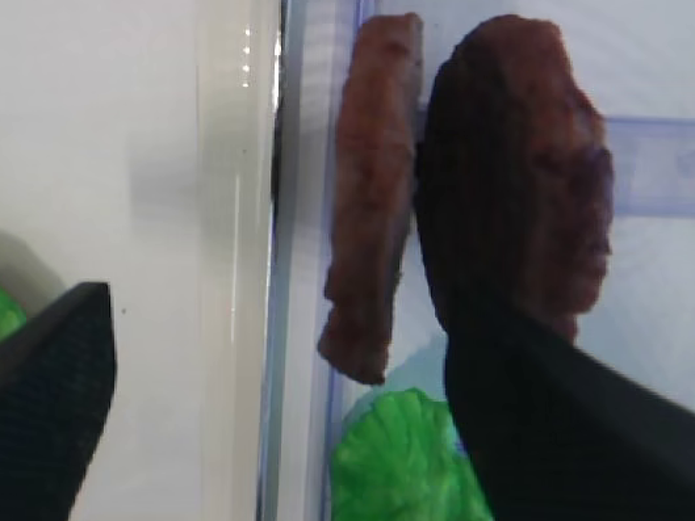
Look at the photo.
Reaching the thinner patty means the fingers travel 2 centimetres to the right, 2 centimetres up and 1 centimetre forward.
